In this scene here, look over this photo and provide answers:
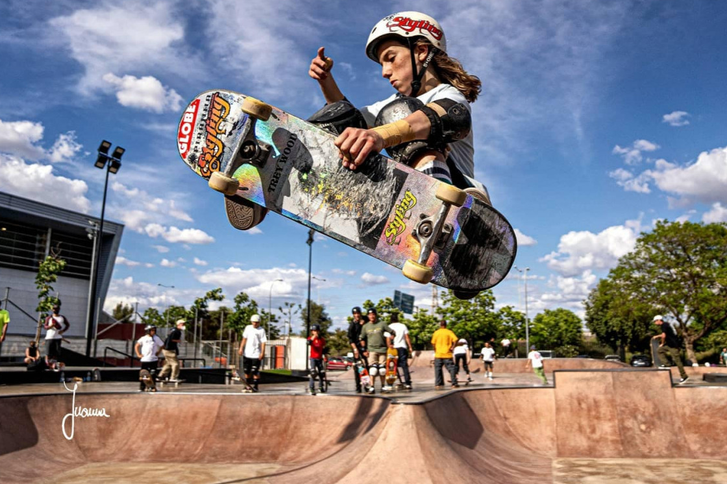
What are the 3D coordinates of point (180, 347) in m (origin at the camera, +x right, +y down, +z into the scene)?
(-12.17, 7.01, 34.79)

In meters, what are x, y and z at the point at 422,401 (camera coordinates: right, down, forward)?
(0.76, 2.05, 6.79)

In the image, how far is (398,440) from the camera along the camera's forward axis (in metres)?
6.10

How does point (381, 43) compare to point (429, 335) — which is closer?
point (381, 43)

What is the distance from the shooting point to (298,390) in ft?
45.6

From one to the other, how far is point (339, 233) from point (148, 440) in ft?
23.2

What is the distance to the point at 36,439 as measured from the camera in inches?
305

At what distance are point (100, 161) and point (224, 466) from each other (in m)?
18.8

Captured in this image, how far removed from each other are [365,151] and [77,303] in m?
49.9

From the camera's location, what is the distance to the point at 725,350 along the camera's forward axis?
1329 inches

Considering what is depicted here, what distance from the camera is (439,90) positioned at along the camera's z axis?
2.79 metres

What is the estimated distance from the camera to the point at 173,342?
43.7ft

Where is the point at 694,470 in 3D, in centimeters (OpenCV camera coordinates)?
(489, 337, 781)

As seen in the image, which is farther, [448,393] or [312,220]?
[448,393]

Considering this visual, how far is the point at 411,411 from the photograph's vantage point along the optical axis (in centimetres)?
635

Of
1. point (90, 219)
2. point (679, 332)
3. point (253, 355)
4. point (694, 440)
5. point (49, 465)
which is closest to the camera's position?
point (49, 465)

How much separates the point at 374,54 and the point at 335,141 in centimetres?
83

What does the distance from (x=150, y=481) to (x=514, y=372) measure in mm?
23262

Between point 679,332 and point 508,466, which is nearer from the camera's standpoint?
point 508,466

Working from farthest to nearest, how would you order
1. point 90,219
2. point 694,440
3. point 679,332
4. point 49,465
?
1. point 90,219
2. point 679,332
3. point 694,440
4. point 49,465

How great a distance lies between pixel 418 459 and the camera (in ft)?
19.3

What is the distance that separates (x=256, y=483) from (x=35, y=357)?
10490 mm

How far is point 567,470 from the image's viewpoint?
8062 millimetres
